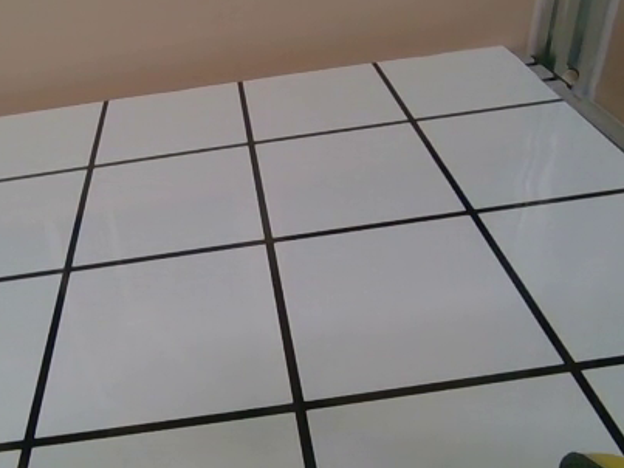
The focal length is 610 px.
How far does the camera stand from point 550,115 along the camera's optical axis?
1.279 ft

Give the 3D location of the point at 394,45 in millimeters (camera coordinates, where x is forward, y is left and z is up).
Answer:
(482, -61, 143)

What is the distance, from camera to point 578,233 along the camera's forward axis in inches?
11.66

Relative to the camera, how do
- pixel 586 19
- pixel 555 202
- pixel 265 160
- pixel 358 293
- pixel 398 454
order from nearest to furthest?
pixel 398 454 < pixel 358 293 < pixel 555 202 < pixel 265 160 < pixel 586 19

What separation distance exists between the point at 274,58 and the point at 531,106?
0.19 m

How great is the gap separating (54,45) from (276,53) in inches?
6.43

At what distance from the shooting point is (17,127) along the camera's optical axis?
0.42m

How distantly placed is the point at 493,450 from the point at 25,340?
19.1 centimetres

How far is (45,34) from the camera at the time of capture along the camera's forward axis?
42.9 cm

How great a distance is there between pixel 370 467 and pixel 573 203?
0.597ft

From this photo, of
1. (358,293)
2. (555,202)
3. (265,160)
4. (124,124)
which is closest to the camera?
(358,293)

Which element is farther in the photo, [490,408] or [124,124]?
[124,124]

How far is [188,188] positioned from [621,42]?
1.017ft

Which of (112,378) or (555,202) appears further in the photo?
(555,202)

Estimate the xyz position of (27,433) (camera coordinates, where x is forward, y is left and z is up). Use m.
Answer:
(0.213, 0.105, -0.074)

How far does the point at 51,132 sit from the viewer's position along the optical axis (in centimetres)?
41.1

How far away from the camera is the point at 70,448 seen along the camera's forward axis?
208mm

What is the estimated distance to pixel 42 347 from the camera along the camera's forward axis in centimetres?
24.7

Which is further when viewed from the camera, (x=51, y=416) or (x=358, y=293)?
(x=358, y=293)

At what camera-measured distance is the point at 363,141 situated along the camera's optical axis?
1.237 feet

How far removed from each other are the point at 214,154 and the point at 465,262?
17.0cm

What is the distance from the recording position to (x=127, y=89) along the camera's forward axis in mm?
462

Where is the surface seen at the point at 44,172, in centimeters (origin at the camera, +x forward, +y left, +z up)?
(36.6, 16.6, 3.8)
